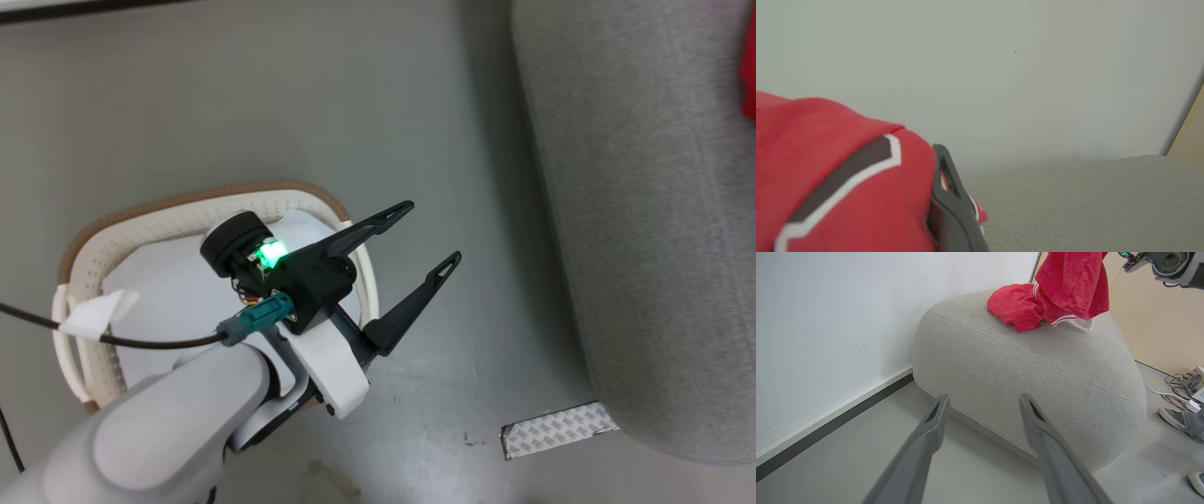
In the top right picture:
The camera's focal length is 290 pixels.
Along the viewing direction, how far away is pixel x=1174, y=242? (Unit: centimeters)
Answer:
About 39.8 cm from the camera.
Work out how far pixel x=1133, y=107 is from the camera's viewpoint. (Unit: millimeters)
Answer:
I'd say 800 mm.
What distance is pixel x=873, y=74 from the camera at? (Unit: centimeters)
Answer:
42.1 cm or so.
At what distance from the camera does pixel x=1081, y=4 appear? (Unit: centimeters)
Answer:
Estimated at 57.0 cm.
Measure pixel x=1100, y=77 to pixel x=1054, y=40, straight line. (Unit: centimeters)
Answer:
Around 17.0 cm.
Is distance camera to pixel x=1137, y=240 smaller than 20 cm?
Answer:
no
